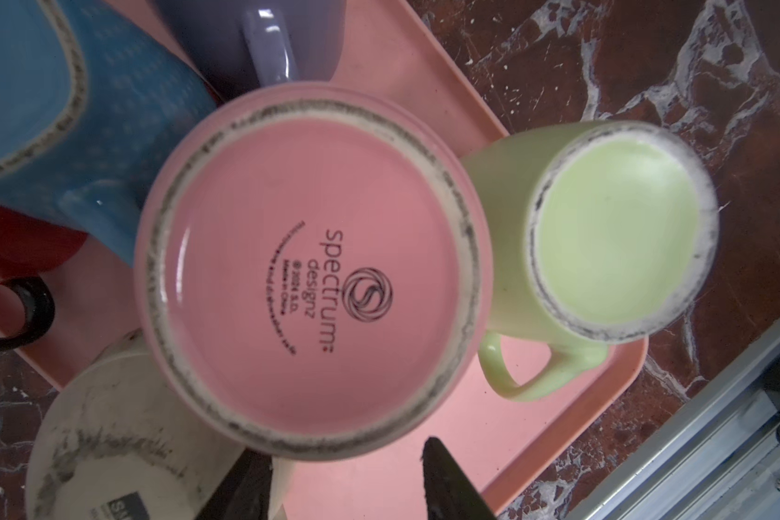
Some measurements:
Operator: Suppose this picture is shown in an ordinary, unmirrored preview. Does the green mug at pixel column 617, row 232 appear on the right or left side of the pink ghost-print mug at pixel column 312, row 270?
Robot: right
Operator: Listing them right to left as the camera sees them, which should I name first, the green mug at pixel column 617, row 232 or the pink ghost-print mug at pixel column 312, row 270?
Robot: the green mug
